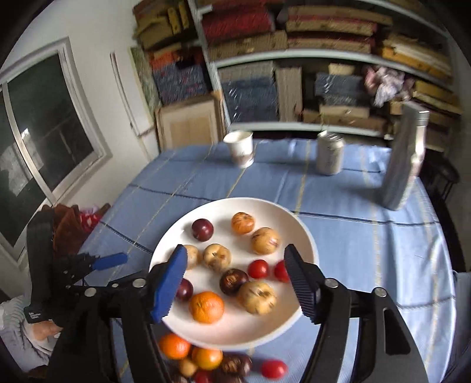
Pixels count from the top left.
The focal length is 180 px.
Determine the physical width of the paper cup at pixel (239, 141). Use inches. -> approx. 2.4 in
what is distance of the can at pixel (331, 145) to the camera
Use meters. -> approx. 0.335 m
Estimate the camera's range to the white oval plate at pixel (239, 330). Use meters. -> approx. 0.191 m
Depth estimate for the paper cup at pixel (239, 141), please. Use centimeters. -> approx. 42.3 cm
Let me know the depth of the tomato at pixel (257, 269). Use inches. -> approx. 9.1 in
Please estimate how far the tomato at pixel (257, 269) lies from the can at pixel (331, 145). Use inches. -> approx. 11.4 in
